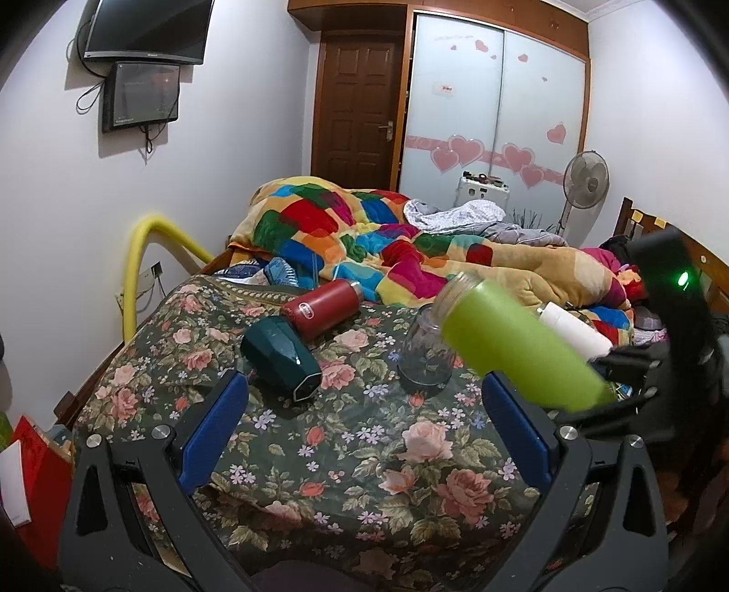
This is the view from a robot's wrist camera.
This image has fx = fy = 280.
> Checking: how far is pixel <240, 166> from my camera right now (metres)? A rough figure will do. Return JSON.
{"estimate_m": 1.66}
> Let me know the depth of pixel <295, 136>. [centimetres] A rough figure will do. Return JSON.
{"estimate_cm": 239}
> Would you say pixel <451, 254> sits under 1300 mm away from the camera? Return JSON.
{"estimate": true}
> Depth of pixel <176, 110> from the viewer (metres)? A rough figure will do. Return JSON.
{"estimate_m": 0.86}
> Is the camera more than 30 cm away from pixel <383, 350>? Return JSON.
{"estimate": true}
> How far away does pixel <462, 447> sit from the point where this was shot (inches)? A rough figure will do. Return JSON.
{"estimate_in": 10}
